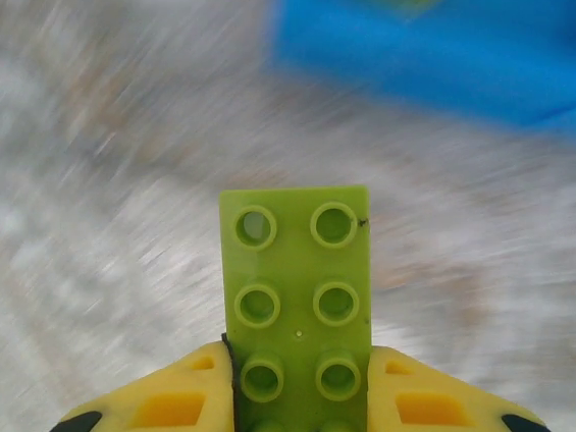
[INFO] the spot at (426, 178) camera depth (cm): 18.1
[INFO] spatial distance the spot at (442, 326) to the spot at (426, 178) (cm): 6.7
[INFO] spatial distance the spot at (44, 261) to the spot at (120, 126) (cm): 6.4
